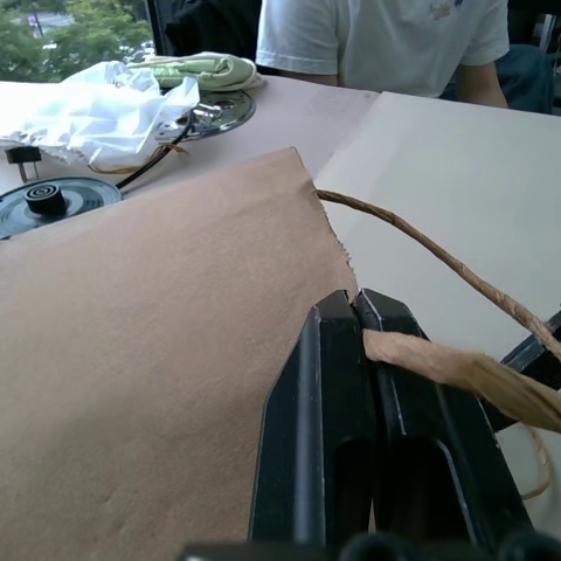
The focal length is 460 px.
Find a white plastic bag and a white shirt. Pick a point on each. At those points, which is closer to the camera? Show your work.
White plastic bag: at (99, 117), depth: about 46.7 cm
White shirt: at (382, 46), depth: about 78.8 cm
Depths: 46.7 < 78.8
Answer: white plastic bag
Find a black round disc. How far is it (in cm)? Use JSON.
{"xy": [6, 216], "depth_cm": 38.1}
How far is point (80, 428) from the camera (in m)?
0.104
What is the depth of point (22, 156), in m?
0.439
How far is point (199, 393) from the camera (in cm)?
10.2
